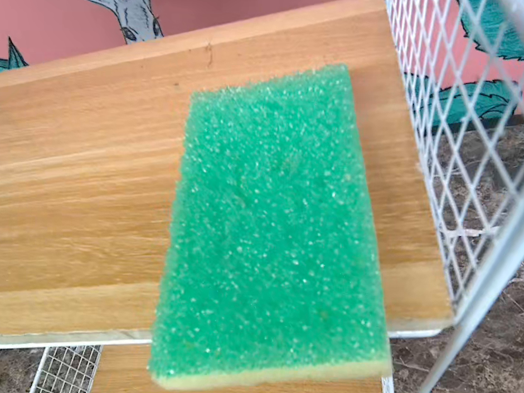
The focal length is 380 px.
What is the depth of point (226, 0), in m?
0.42
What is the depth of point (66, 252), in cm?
16.4
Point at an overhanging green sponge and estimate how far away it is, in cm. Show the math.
Pixel: (271, 229)
Edges: (171, 236), (373, 219)
Span in the image = sqrt((373 - 171)^2 + (236 - 219)^2) = 203 px
Physical span ≈ 6.7 cm
Depth = focal length * physical span / span in the image = 380 * 6.7 / 203 = 12.5 cm
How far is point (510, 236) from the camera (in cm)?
8.3
